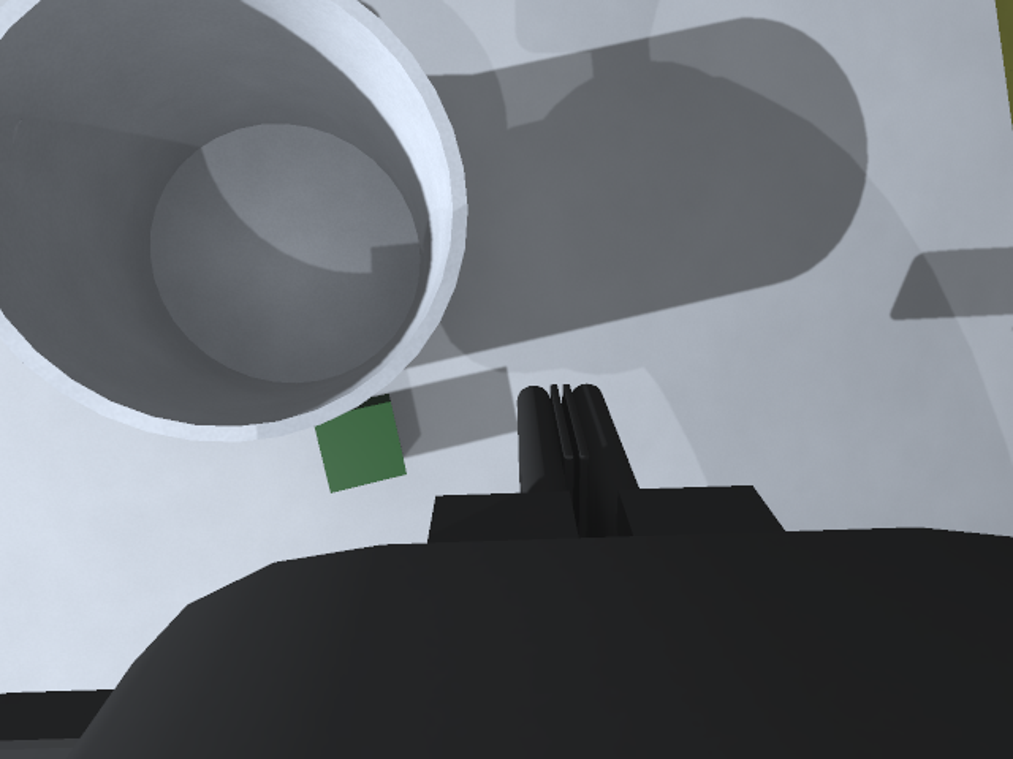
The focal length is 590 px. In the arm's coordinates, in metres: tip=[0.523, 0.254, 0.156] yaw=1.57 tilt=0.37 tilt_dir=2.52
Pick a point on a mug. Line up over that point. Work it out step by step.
Mug: at (220, 209)
Going straight down, the gripper lands at: (478, 388)
Gap right in the picture ≈ -0.082 m
Gap up in the picture ≈ 0.063 m
Picture right, in the arm's axes = (cos(yaw), sin(yaw)) = (cos(1.57), sin(1.57)) = (0.001, 1.000)
Picture up, in the arm's axes = (-sin(yaw), cos(yaw)) = (-1.000, 0.001)
Move = gap right × picture right + gap up × picture up = -0.082 × (0.001, 1.000) + 0.063 × (-1.000, 0.001) = (-0.063, -0.082) m
Target = tip + move = (0.523, 0.254) + (-0.063, -0.082) = (0.460, 0.172) m
Length of the move = √((-0.063)² + (-0.082)²) = 0.103 m
Lined up already (within 0.02 m)? 0.103 ≥ 0.02, so no
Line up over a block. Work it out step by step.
Block: at (361, 445)
Going straight down, the gripper lands at: (478, 388)
Gap right in the picture ≈ -0.042 m
Gap up in the picture ≈ -0.013 m
Picture right, in the arm's axes = (cos(yaw), sin(yaw)) = (cos(1.57), sin(1.57)) = (0.001, 1.000)
Picture up, in the arm's axes = (-sin(yaw), cos(yaw)) = (-1.000, 0.001)
Move = gap right × picture right + gap up × picture up = -0.042 × (0.001, 1.000) + (-0.013) × (-1.000, 0.001) = (0.013, -0.042) m
Target = tip + move = (0.523, 0.254) + (0.013, -0.042) = (0.536, 0.212) m
Length of the move = √(0.013² + (-0.042)²) = 0.044 m
Lined up already (within 0.02 m)? 0.044 ≥ 0.02, so no
